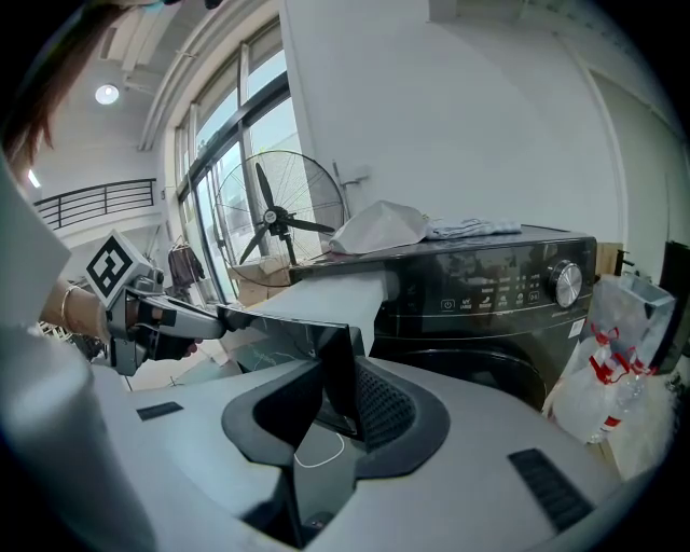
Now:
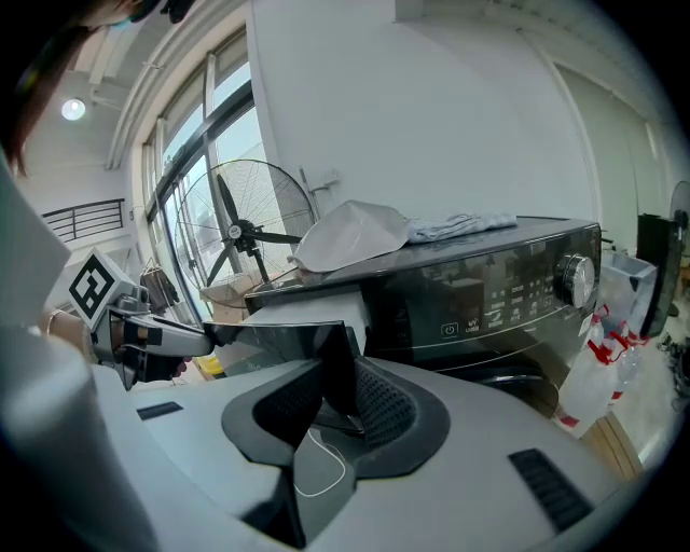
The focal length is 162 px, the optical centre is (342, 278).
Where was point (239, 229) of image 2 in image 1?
[275, 214]
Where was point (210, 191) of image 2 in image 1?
[244, 176]
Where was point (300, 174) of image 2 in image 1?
[333, 167]
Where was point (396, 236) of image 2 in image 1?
[416, 232]
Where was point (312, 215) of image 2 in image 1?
[342, 207]
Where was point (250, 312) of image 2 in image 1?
[288, 284]
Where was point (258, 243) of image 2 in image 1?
[290, 228]
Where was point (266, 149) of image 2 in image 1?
[301, 141]
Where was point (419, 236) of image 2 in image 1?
[435, 234]
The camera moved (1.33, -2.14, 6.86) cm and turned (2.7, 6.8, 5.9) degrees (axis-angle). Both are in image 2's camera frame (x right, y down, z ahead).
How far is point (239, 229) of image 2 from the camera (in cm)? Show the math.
Match in image 1: (275, 214)
Lens distortion: too large to triangulate
Depth by eye ≈ 67.0 cm
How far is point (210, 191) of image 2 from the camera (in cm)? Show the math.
Match in image 1: (244, 176)
Lens distortion: too large to triangulate
Depth by eye ≈ 133.3 cm
